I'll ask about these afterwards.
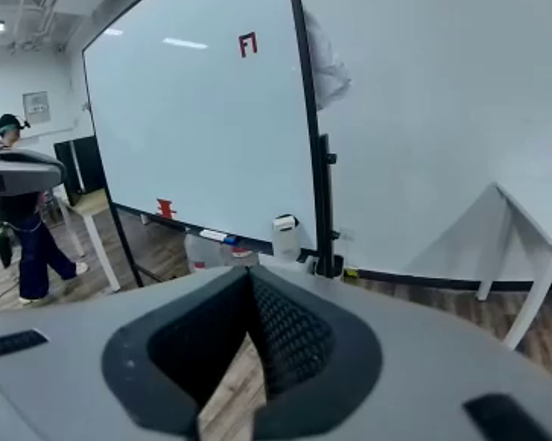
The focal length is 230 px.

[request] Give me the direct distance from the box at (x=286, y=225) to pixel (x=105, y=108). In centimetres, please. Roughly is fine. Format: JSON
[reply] {"result_cm": 103}
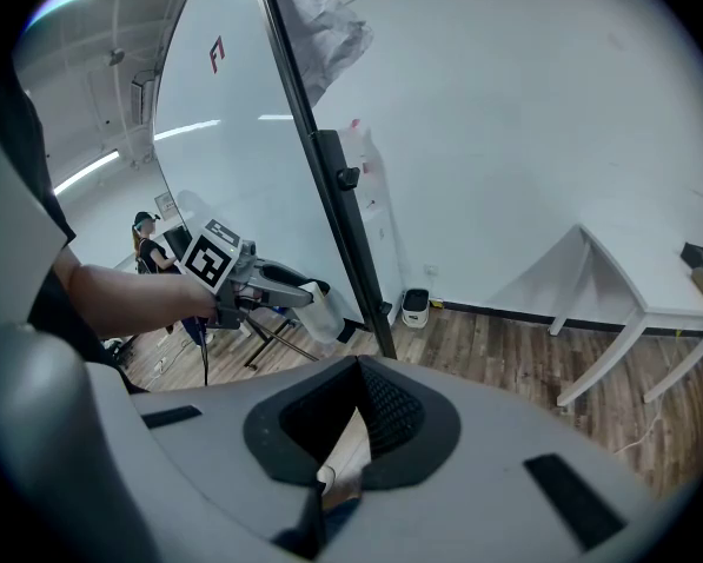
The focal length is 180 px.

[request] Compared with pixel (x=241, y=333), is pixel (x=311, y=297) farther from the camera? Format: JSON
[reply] {"result": false}
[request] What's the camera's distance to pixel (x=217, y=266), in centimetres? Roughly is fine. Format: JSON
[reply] {"result_cm": 19}
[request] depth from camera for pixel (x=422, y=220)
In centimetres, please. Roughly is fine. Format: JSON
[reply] {"result_cm": 102}
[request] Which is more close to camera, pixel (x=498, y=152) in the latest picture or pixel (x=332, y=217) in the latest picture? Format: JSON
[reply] {"result": "pixel (x=332, y=217) in the latest picture"}
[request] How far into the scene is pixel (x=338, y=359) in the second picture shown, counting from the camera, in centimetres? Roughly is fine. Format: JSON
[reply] {"result_cm": 10}
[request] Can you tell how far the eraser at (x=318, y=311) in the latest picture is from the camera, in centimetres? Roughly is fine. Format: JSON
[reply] {"result_cm": 30}
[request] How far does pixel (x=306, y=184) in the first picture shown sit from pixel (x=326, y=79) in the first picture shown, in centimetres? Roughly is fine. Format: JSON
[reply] {"result_cm": 26}
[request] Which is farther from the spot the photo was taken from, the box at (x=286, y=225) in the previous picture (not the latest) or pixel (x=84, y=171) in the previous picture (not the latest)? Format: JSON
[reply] {"result": "pixel (x=84, y=171) in the previous picture (not the latest)"}
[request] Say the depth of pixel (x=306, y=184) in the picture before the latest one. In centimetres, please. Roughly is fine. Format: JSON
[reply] {"result_cm": 58}
